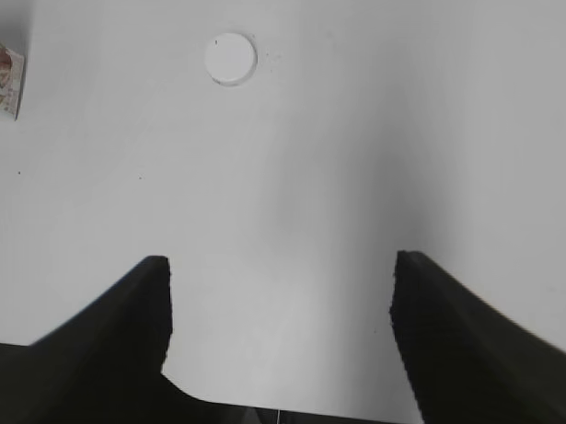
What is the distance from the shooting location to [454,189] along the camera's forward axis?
31.4 cm

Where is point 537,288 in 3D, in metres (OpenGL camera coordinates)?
(0.171, -0.051, -0.307)

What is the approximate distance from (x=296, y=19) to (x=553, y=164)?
20.8 centimetres

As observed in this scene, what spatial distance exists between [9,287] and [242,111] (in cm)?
21.0

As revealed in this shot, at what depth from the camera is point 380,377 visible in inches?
12.22

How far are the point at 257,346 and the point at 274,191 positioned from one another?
0.11 metres

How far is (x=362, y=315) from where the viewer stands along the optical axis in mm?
313

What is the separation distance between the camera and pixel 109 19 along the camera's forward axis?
33.6 cm

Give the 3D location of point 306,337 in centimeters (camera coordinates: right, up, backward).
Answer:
(1.6, -8.6, -31.5)

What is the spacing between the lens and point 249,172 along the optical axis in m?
0.33

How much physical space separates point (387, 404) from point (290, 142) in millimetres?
191

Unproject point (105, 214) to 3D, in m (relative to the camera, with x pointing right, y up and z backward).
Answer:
(-0.128, -0.002, -0.329)

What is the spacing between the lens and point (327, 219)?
31.9 cm

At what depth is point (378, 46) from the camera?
0.32m

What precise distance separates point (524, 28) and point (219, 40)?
21.7 centimetres

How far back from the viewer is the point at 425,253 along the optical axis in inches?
12.33

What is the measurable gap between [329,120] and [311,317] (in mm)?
140

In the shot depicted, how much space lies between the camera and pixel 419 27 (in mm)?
321
